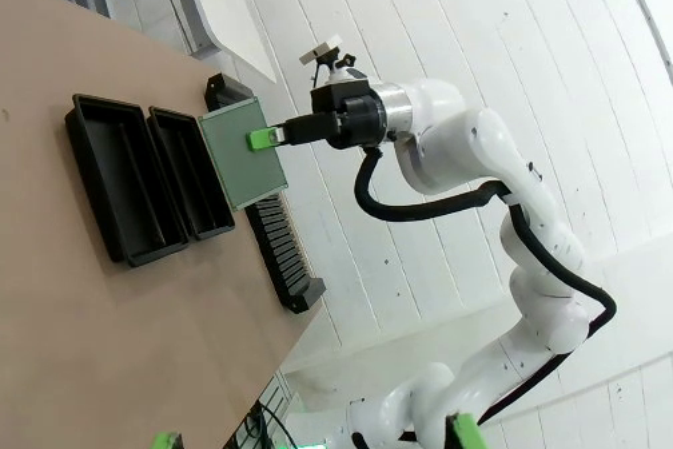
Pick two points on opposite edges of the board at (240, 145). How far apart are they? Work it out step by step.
Real size ≈ 11.9 cm
Edges: (226, 107), (261, 200)
Size in the image = √((261 − 226)² + (200 − 107)²) = 99 px
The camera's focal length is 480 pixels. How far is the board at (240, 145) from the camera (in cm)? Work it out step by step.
Distance from the camera = focal length × real size / size in the image = 480 × 11.9 / 99 = 57.7 cm
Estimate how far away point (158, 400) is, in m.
0.454
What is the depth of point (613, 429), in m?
2.058
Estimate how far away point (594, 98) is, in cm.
179.1
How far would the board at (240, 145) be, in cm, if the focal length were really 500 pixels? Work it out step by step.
Distance from the camera = focal length × real size / size in the image = 500 × 11.9 / 99 = 60.1 cm
